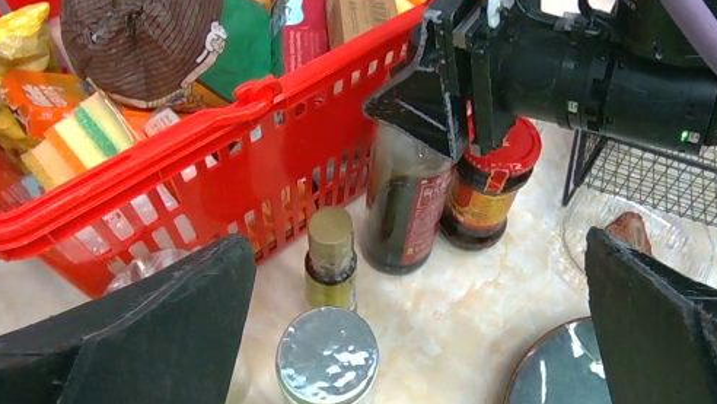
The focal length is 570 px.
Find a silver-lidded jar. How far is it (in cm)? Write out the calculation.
Location: (328, 350)
Edges: (283, 395), (378, 359)
Size in pixels = sqrt((378 - 283)^2 + (395 - 359)^2) = 102 px
Physical size ≈ 5.5 cm
Depth = focal length * physical size / size in pixels = 570 * 5.5 / 102 = 30.7 cm
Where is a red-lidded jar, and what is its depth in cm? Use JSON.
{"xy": [487, 183], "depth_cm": 44.7}
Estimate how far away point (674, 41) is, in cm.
23.3
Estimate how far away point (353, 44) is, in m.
0.35
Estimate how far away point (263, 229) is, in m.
0.45
